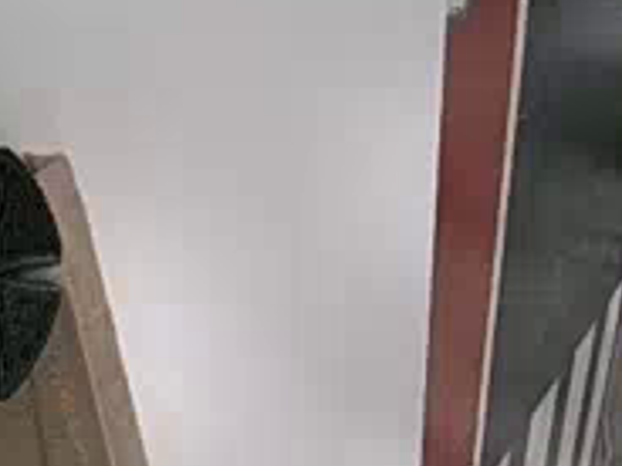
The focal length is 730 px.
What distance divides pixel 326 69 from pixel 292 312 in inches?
6.44

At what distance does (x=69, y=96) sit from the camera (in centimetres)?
33.0

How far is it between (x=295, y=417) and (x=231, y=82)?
255mm

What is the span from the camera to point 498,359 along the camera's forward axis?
12.855ft

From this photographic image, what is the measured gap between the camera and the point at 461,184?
2.931 metres

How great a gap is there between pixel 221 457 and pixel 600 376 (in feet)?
22.434

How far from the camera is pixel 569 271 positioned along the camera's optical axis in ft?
15.698

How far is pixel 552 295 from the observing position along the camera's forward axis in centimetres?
458.2

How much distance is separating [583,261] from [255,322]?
16.427 feet

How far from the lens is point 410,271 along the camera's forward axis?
633mm

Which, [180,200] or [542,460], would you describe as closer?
[180,200]

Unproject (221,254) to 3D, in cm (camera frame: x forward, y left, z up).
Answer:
(43.4, 5.3, -1.3)

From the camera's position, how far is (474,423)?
150.85 inches

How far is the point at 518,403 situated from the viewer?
4482 millimetres

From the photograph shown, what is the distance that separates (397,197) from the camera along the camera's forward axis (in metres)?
0.581

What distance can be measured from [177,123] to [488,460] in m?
4.201

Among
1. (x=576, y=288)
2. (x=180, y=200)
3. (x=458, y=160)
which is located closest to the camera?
(x=180, y=200)

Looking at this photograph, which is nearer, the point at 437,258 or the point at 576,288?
the point at 437,258

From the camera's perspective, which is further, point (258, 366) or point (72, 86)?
point (258, 366)

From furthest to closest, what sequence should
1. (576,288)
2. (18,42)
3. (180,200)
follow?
1. (576,288)
2. (180,200)
3. (18,42)

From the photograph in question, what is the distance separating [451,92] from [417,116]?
2165 mm

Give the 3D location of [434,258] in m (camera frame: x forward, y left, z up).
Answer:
(2.886, -0.484, -0.103)

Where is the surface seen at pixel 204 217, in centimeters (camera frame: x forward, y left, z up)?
(41.7, 6.0, 0.8)
